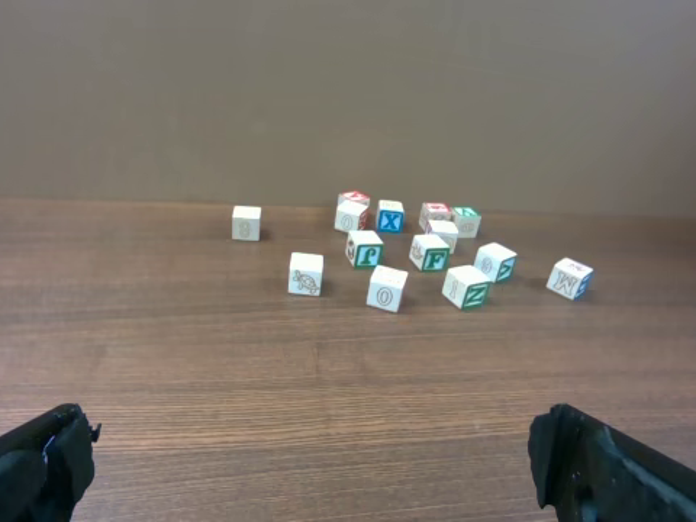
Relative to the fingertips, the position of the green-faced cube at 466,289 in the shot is higher.
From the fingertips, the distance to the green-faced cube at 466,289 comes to 14.9 in.
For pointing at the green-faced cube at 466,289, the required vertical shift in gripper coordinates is down.
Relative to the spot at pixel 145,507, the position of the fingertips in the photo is higher.
